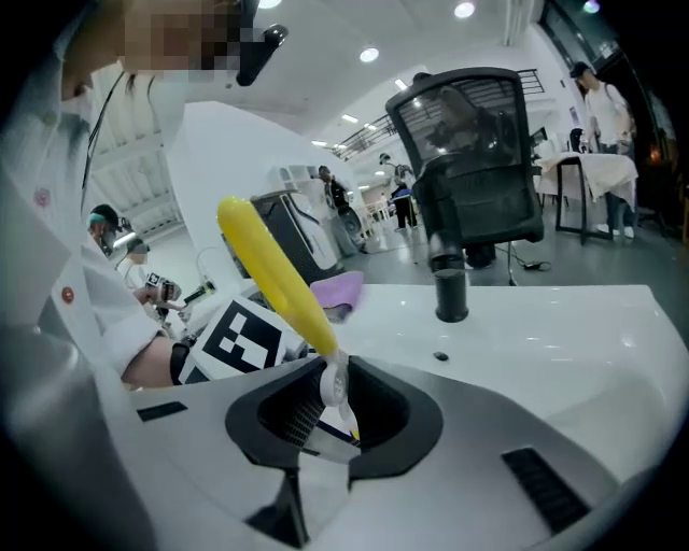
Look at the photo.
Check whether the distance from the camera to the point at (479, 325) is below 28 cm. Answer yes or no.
yes
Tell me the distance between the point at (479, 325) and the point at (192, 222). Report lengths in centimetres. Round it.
228 cm
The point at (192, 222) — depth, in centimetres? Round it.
138 cm
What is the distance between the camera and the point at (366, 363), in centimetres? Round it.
9 cm
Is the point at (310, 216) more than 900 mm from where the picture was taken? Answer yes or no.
yes
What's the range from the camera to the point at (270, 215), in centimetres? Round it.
119 cm
